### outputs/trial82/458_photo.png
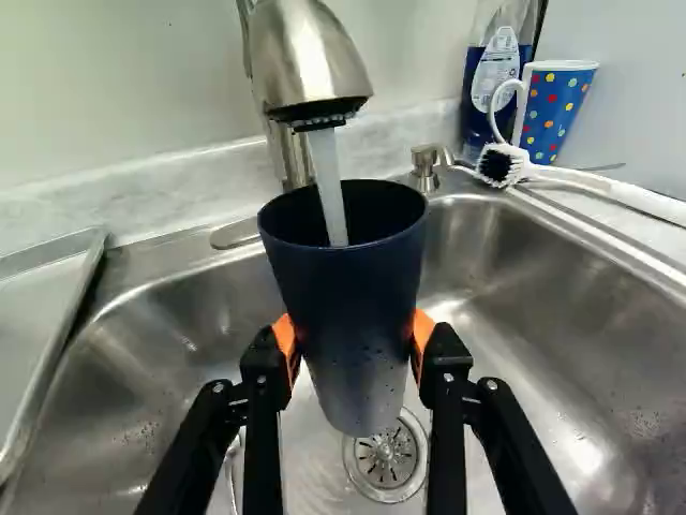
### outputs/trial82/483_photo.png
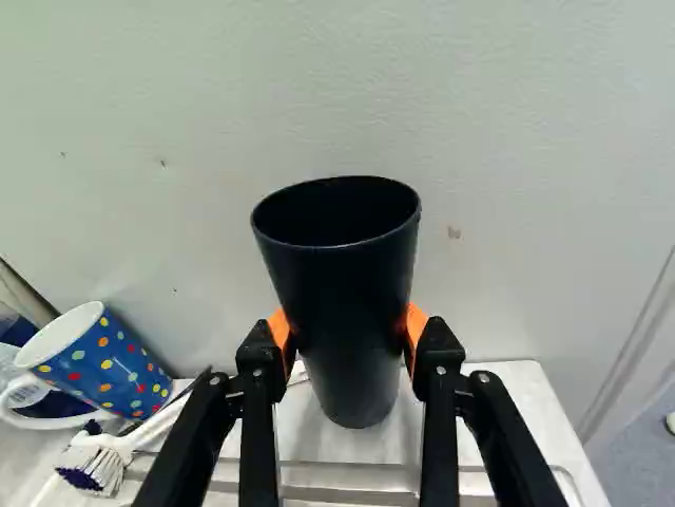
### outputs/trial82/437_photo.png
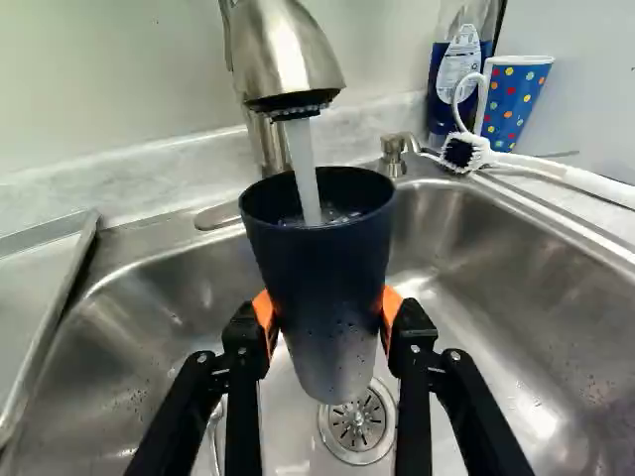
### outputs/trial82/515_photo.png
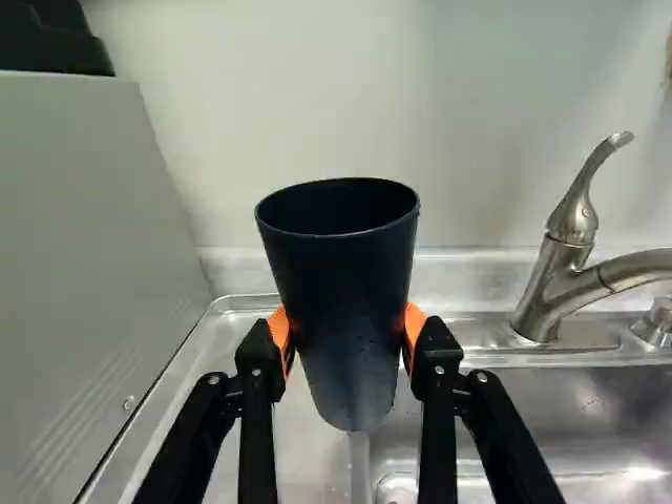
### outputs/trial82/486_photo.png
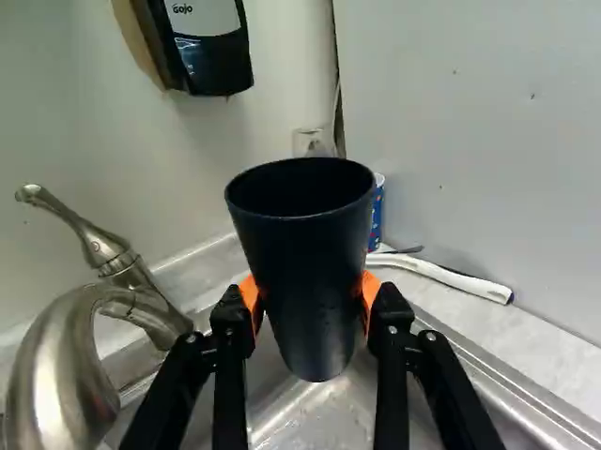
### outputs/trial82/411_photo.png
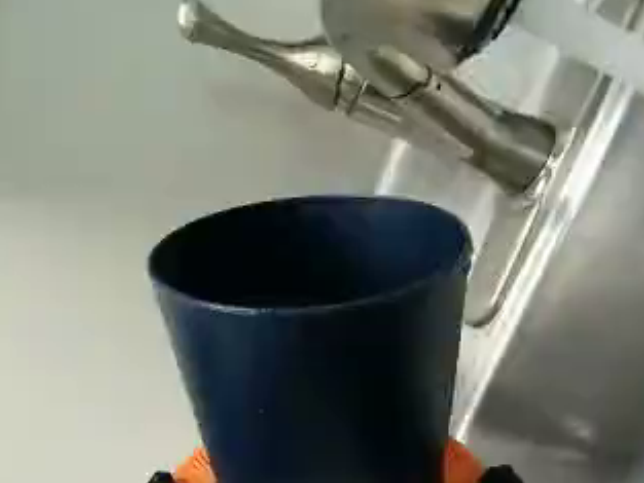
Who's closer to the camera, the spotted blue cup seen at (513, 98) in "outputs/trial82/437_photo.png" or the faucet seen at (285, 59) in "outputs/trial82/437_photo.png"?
That's the faucet.
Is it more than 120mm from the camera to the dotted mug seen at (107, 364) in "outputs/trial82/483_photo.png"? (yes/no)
Yes
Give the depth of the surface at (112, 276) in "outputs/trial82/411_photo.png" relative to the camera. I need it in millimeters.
I'd estimate 452mm.
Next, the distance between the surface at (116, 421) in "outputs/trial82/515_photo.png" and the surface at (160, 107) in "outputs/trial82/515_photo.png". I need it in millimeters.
I get 359mm.
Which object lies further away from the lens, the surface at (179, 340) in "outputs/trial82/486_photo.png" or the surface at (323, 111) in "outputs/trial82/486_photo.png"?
The surface at (323, 111) in "outputs/trial82/486_photo.png" lies farther out.
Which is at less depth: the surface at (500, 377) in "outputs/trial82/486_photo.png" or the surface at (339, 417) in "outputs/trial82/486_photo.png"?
The surface at (500, 377) in "outputs/trial82/486_photo.png", by the look of it.
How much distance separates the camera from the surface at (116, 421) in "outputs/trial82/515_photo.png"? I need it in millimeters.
Depth: 230mm.
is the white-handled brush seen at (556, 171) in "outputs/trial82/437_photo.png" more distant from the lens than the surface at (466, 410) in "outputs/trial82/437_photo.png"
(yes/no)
Yes
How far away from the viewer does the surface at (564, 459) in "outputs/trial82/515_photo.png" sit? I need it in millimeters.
362mm or so.
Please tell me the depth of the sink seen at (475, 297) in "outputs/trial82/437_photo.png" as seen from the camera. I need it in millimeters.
392mm, roughly.
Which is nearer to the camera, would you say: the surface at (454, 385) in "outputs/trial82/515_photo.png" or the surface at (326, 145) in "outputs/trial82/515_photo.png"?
The closer one is the surface at (454, 385) in "outputs/trial82/515_photo.png".
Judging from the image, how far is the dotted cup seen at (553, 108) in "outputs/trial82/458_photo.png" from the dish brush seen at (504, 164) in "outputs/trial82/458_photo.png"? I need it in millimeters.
My estimate is 92mm.
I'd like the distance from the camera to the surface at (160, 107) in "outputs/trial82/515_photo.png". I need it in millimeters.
Its depth is about 316mm.
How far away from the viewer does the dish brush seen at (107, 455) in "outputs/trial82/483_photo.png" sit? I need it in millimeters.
Estimated at 249mm.
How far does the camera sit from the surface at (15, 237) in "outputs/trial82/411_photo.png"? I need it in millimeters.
Roughly 437mm from the viewpoint.
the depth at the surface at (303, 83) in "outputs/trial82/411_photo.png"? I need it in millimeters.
Maybe 362mm.
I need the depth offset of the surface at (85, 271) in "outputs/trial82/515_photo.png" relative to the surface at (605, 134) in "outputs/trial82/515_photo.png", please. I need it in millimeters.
I'd say -119mm.
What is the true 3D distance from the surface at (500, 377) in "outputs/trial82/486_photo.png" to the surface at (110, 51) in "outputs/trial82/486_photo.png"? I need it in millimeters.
Somewhere around 607mm.
